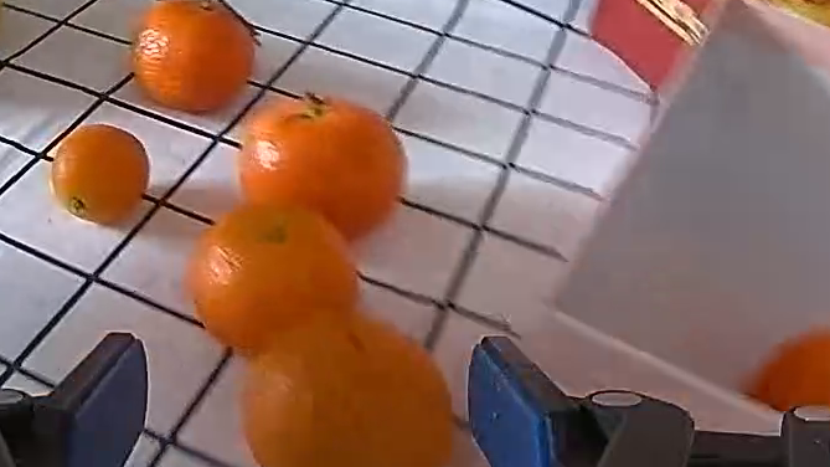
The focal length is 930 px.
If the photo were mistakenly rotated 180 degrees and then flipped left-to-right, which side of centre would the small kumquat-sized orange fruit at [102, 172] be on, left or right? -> Left.
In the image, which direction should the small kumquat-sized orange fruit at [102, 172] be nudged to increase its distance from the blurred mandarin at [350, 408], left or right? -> Left.
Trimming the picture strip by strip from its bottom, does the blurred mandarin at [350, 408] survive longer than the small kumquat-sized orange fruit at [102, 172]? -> No.
